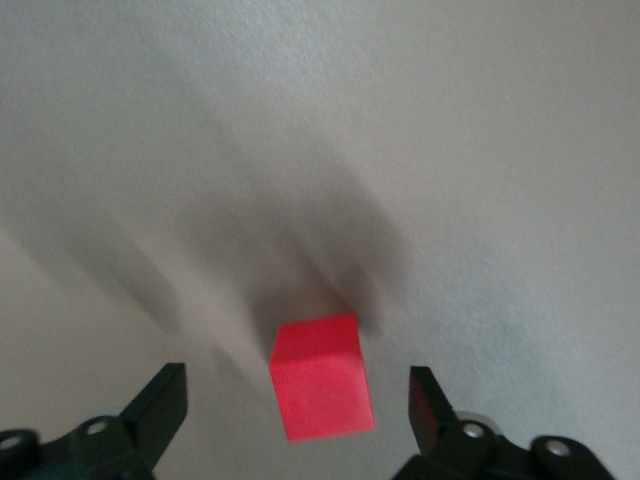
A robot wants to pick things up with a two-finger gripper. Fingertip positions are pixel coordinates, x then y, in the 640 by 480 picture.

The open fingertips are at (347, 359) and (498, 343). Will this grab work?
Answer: No

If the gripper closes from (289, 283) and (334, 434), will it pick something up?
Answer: Yes

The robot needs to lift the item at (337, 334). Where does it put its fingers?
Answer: [[260, 372], [389, 351]]

